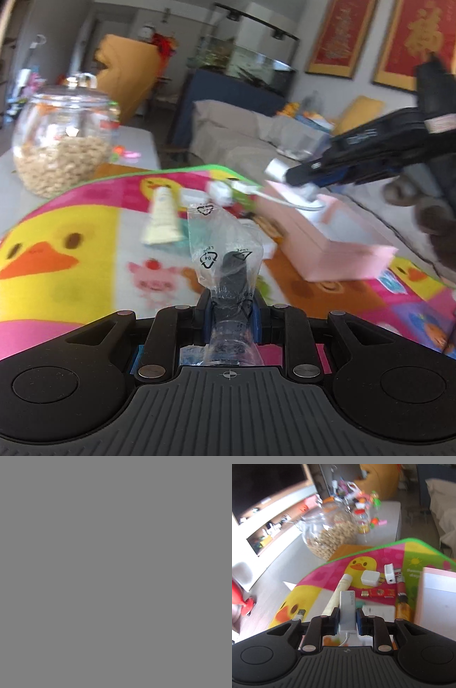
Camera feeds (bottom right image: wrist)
Please compute the straight-line distance between the duck mat at (362, 560) and the pink box at (449, 594). (in cm) No need to be exact. Don't use digits. Twenty-seven centimetres.
What's the distance to point (428, 491) from the camera position, in cm? No need to be exact. Don't use digits. One hundred twenty-five centimetres.
Depth estimate for the pink box at (449, 594), please. (in cm) No need to be exact. Don't use digits. Twenty-three centimetres.
Figure out the depth difference between the duck mat at (362, 560) and the closer grey adapter at (347, 610)
(in cm) No need to be exact. Don't use digits. Twenty-seven centimetres.
Quick one: depth of point (334, 571), in cm? No need to be exact. Don't use digits. Thirty-nine centimetres.
